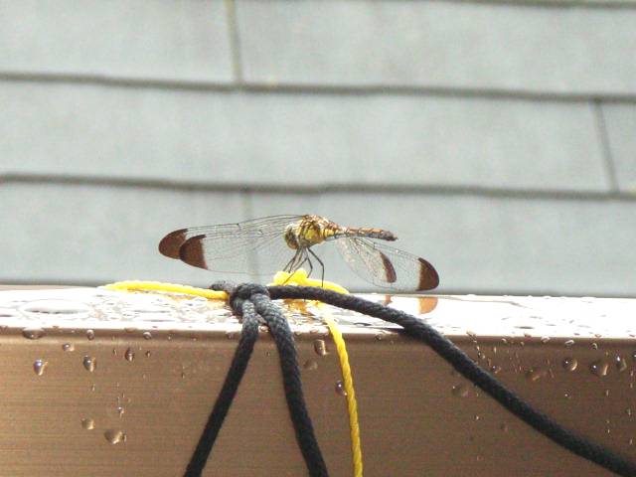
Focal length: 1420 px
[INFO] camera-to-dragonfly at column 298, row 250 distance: 0.307 m.
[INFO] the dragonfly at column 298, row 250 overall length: 0.062 m.
